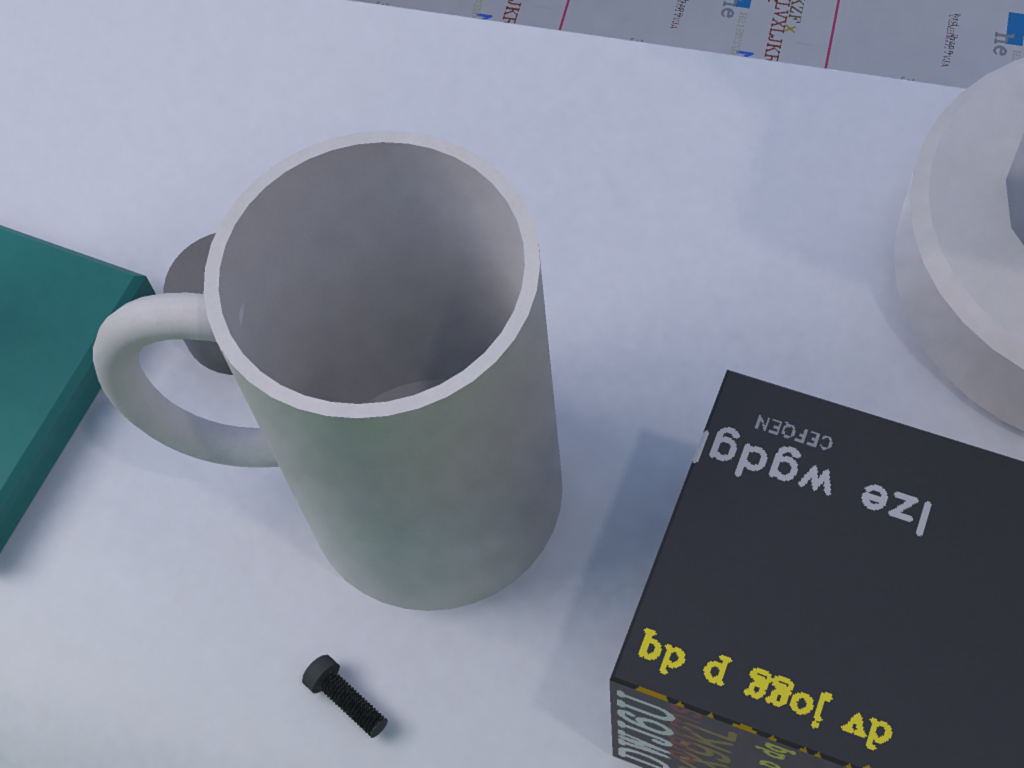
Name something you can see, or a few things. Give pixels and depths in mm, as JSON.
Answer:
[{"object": "mug", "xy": [375, 320], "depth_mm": 368}]

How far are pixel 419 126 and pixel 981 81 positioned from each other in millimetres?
162

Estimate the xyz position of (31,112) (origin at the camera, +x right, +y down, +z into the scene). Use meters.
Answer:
(-0.150, -0.085, 0.460)

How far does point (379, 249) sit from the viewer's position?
0.343 metres

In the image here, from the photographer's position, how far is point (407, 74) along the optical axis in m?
0.456

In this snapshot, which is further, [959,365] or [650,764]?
[959,365]

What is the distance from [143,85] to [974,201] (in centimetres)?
25.2

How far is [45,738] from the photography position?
36.6cm

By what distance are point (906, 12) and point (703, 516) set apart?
4.013ft

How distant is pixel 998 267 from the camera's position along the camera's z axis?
369mm

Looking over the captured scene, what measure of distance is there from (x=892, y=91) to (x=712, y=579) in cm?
19.9

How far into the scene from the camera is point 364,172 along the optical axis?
31.7 cm

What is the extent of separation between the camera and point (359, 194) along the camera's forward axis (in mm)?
323

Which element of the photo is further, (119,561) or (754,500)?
(119,561)

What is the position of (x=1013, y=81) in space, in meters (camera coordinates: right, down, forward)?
(0.134, -0.081, 0.395)

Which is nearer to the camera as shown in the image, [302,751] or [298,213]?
[298,213]

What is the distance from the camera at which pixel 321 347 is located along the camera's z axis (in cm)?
36.2

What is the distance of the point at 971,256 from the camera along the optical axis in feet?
1.216
